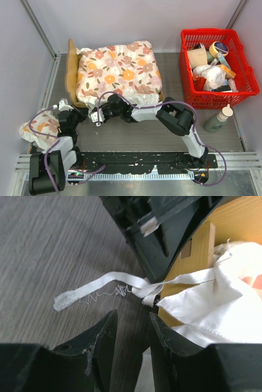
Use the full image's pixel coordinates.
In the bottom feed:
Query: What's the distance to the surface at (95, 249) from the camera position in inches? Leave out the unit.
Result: 7.8
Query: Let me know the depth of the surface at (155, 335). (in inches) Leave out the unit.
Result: 3.7
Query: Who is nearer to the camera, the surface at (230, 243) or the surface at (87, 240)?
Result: surface at (230, 243)
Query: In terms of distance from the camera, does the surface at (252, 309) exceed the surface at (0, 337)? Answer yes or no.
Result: No.
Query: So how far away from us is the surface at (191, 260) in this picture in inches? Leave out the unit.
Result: 6.7
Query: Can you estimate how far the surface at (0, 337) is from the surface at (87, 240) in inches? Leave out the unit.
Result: 4.7
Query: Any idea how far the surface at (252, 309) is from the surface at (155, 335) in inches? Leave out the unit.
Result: 2.6
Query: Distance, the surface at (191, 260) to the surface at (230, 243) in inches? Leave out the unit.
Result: 1.6
